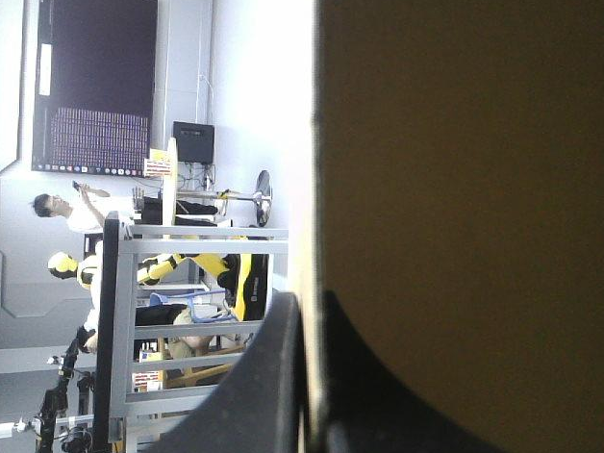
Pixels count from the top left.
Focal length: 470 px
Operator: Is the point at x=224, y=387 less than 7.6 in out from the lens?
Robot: Yes.
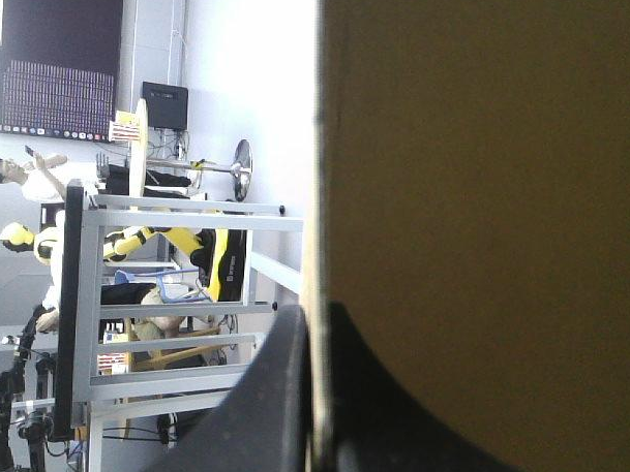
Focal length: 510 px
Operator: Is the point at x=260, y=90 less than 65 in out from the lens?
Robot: No.
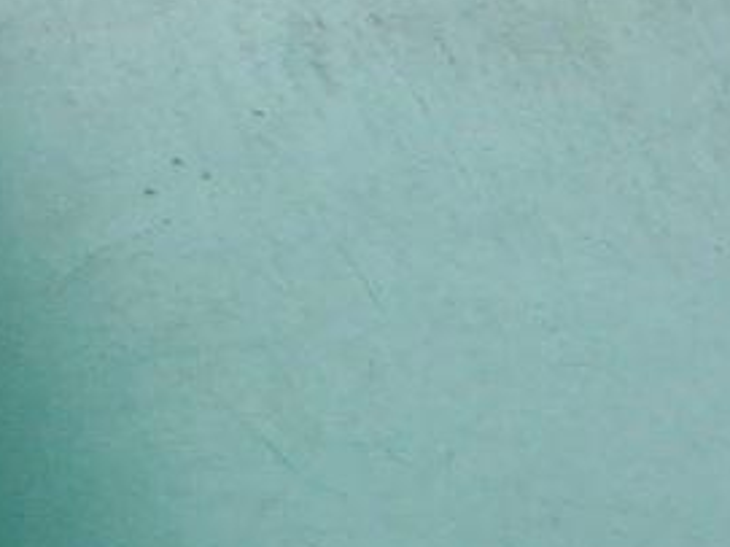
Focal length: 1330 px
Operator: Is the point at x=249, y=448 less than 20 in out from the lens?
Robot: Yes.
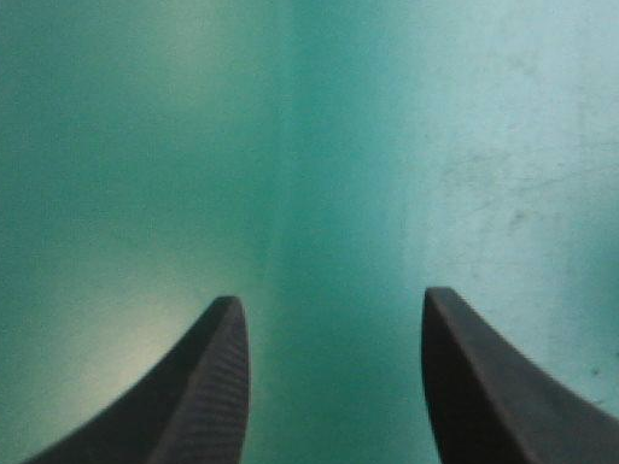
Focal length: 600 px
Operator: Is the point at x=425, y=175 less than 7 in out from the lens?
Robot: No.
